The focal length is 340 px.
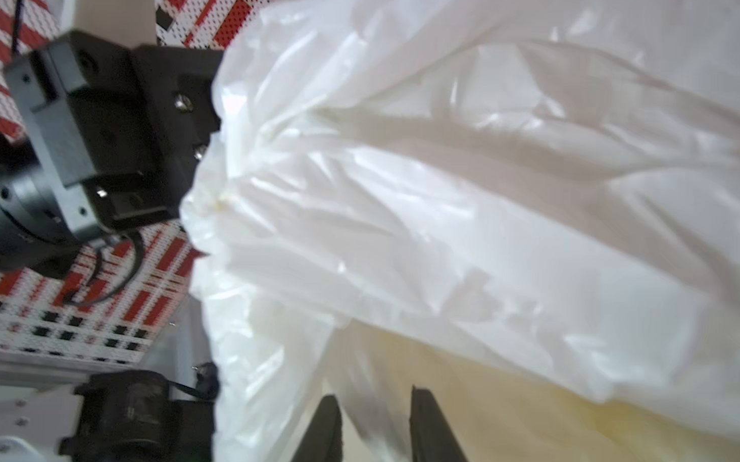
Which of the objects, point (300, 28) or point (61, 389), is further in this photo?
point (61, 389)

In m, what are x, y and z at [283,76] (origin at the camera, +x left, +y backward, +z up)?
(0.021, -0.082, 0.035)

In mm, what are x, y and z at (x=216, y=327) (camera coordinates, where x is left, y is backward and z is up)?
(43, -96, -25)

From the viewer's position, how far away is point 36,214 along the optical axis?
0.164 meters

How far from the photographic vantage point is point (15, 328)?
0.542m

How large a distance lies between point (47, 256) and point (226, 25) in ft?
1.423

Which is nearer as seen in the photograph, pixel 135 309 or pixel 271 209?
pixel 271 209

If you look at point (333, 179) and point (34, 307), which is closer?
point (333, 179)

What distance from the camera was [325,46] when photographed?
77 millimetres

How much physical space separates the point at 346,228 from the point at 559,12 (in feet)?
0.207

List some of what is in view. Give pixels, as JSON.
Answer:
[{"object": "banana", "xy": [609, 432]}]

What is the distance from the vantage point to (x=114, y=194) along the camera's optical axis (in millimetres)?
132

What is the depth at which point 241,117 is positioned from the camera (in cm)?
8.9

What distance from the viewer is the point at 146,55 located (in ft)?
0.463

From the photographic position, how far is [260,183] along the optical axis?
0.080 metres

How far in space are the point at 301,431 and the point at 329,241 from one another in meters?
0.052

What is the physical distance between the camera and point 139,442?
31.6 centimetres

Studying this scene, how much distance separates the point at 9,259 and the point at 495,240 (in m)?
0.244
